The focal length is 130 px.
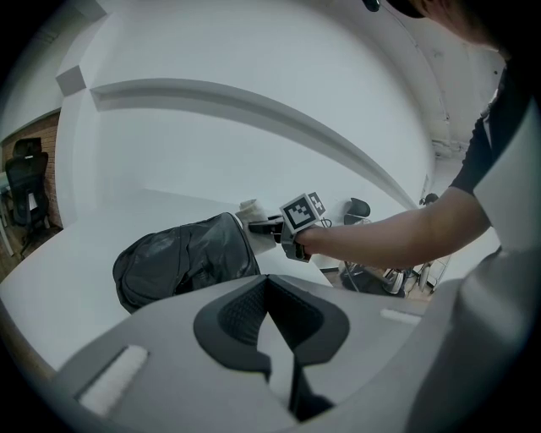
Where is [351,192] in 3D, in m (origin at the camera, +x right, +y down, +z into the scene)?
(0.850, -0.244, 1.182)

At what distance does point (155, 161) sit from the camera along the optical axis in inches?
26.22

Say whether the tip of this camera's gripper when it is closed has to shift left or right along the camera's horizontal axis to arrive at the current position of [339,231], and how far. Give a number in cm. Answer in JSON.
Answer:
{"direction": "right", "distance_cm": 14.1}

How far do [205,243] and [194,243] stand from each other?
0.036 m

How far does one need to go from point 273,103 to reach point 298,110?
16.3 centimetres

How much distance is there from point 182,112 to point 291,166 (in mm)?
856

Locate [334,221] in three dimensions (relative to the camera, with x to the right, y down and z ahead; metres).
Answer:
(0.693, 0.065, 1.273)

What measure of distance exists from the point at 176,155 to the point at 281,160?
0.734 metres

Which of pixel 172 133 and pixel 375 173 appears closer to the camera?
pixel 172 133

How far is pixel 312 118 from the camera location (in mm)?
699

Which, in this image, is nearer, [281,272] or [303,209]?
[303,209]

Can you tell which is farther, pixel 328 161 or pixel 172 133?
pixel 328 161

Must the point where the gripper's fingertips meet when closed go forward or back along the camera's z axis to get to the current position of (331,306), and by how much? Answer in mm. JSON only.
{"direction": "back", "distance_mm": 56}

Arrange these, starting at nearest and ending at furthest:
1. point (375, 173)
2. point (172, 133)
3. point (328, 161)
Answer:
point (172, 133) < point (328, 161) < point (375, 173)

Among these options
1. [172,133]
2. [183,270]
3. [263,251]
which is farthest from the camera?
[172,133]

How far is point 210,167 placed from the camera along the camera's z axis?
2.596ft

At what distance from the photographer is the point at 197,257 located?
0.221 m

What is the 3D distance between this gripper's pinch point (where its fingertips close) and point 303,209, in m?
0.166

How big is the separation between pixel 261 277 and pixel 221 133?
0.915 metres

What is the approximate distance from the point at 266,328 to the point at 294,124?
110.3 centimetres

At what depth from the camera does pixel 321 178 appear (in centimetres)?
103.7

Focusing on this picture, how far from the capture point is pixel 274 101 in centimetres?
61.6

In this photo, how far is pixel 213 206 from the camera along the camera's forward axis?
76.5 centimetres

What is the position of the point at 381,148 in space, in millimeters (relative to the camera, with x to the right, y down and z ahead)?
(1110, -668, 931)

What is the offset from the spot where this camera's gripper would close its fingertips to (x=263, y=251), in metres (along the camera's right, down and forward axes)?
(-0.025, 0.052, 0.259)

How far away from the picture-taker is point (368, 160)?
0.993 metres

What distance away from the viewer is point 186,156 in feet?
2.359
